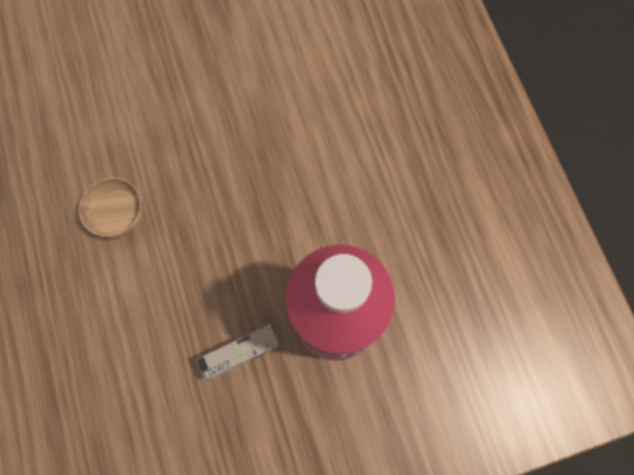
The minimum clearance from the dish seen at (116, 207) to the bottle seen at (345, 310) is 0.155m.
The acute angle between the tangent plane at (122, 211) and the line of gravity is 90 degrees.
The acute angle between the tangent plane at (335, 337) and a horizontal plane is 57 degrees.
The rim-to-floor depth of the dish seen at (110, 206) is 0.015m.
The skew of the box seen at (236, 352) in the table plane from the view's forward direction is 67 degrees.
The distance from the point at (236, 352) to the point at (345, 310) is 0.164m.
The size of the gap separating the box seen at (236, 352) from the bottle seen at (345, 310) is 0.017m.
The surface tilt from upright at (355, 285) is 90 degrees.
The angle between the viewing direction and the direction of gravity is 16 degrees.
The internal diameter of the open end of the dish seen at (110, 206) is 0.051m.
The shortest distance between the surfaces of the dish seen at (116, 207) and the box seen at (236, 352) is 0.126m.
